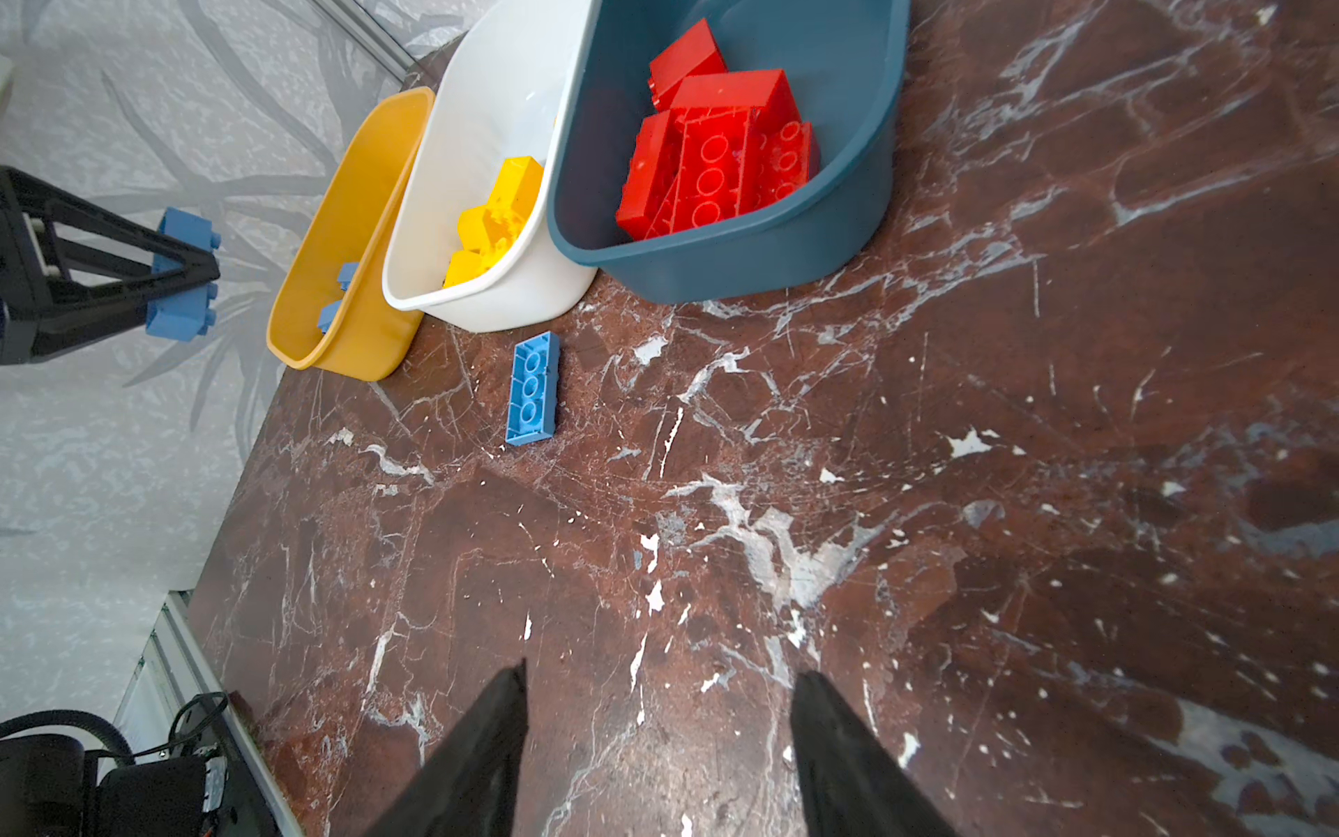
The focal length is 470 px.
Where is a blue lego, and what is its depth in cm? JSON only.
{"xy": [532, 405], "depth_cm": 29.5}
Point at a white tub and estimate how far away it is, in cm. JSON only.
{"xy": [509, 79], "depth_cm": 40.0}
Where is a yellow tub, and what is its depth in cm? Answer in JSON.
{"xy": [360, 350], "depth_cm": 38.1}
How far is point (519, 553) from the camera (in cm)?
27.7
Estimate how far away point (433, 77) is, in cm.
58.5
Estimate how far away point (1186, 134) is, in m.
0.162
